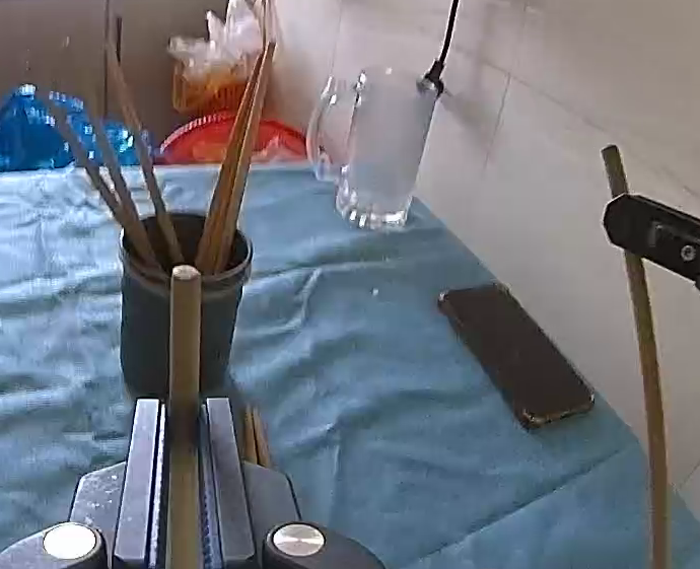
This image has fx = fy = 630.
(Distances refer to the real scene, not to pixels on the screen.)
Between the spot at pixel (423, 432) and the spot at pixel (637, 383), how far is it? Looks like 33.0 centimetres.
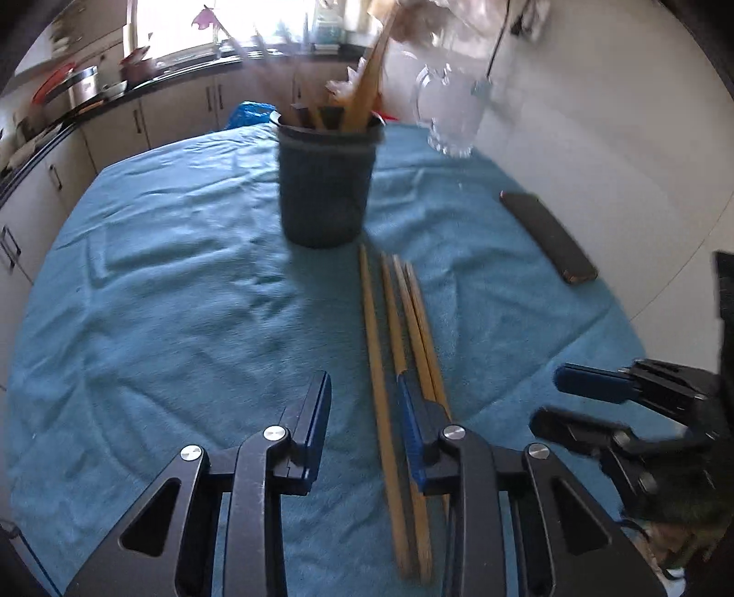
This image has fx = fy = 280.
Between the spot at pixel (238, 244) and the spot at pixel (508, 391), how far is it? Looks like 24.2 centimetres.
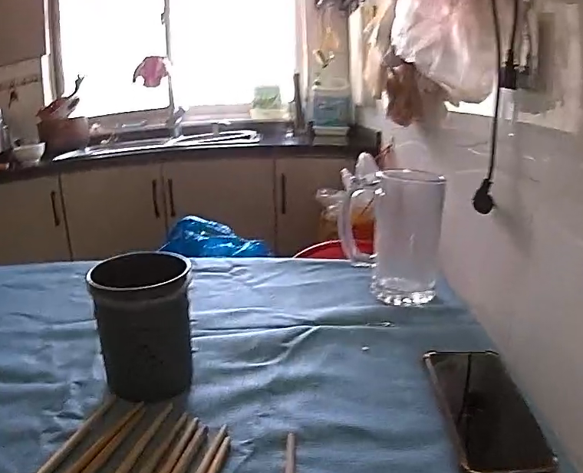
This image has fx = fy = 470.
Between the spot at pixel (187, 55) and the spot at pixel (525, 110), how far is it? Looks like 173.6 centimetres.
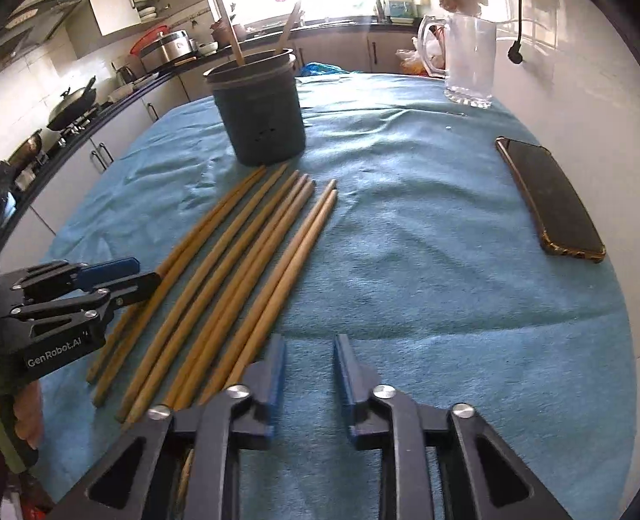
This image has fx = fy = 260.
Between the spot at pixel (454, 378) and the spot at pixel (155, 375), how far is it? Looks like 16.4 centimetres.
